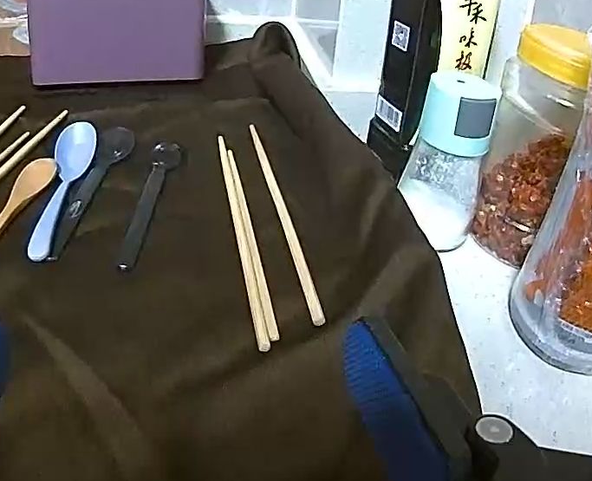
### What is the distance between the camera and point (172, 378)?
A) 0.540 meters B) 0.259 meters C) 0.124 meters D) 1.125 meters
B

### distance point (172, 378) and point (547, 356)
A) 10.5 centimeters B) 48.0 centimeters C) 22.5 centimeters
C

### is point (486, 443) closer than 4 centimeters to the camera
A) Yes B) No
B

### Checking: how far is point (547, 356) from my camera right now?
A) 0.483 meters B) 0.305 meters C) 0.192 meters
B

